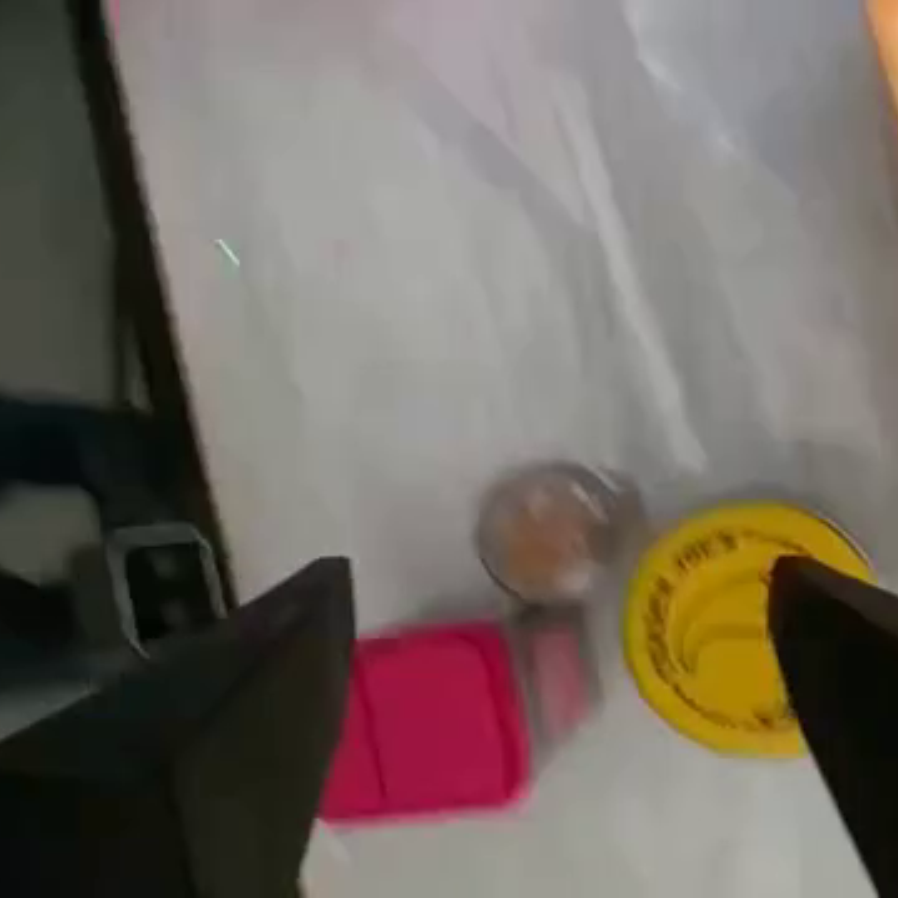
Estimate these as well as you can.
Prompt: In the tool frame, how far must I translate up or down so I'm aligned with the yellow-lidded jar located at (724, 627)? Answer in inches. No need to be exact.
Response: 1 in down

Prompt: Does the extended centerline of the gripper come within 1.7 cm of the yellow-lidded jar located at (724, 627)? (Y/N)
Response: N

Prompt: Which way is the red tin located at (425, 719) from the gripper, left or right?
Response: left

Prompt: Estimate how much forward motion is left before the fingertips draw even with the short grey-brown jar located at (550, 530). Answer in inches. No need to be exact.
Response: approximately 4 in

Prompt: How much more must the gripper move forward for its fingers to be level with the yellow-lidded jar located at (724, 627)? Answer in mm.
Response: approximately 34 mm

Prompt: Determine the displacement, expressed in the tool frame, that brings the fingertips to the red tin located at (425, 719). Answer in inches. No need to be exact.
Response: 1 in left, 3 in down, 3 in forward

